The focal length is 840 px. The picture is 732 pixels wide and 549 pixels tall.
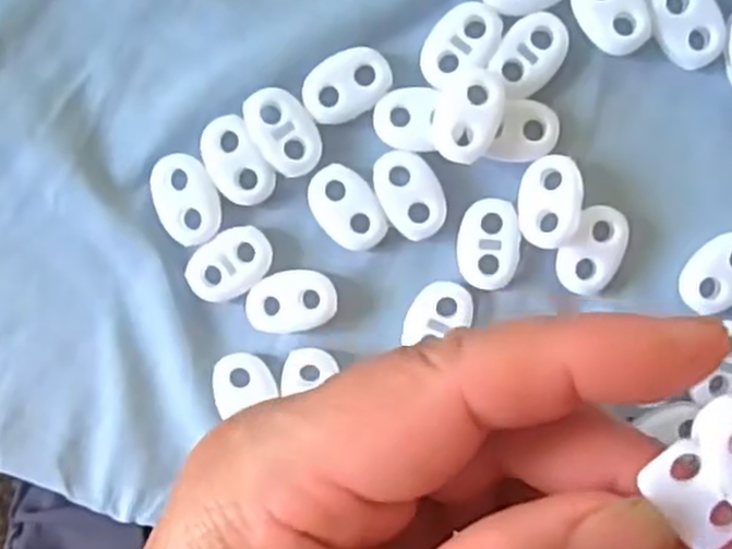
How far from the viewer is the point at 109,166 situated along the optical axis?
211 millimetres

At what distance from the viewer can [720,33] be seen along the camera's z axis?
20.0 centimetres

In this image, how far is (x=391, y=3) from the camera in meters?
0.203

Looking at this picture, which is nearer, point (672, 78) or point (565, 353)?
point (565, 353)

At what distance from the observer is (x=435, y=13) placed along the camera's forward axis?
8.04 inches

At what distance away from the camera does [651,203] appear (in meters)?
0.208

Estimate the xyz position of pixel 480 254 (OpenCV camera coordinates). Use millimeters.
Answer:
(28, -5, 207)

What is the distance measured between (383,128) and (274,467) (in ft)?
0.342

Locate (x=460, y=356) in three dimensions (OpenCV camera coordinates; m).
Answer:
(0.014, 0.012, 0.126)

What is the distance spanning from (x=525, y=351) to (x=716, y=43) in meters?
0.119

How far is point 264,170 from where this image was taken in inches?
8.13

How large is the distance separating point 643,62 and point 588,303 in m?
0.061

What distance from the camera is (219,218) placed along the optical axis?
0.692ft

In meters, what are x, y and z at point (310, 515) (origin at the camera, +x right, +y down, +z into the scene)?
(-0.008, 0.036, 0.125)

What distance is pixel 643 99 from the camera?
208 mm

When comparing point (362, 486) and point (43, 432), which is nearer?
point (362, 486)

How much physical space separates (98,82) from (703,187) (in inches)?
6.03

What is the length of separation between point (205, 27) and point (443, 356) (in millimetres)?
120

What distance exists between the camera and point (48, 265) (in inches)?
8.53
